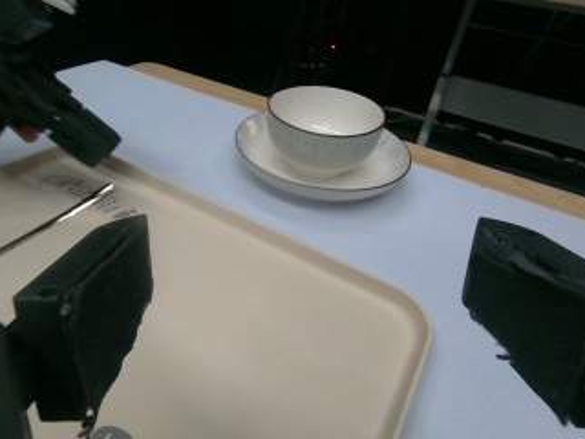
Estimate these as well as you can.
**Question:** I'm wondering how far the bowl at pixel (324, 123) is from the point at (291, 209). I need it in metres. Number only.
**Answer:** 0.117

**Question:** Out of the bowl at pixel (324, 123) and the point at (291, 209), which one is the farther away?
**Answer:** bowl at pixel (324, 123)

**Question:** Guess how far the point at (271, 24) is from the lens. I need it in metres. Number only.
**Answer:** 1.795

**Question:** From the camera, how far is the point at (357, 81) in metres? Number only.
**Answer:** 2.060

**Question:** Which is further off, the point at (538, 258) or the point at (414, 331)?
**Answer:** point at (414, 331)

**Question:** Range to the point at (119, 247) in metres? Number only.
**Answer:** 0.077

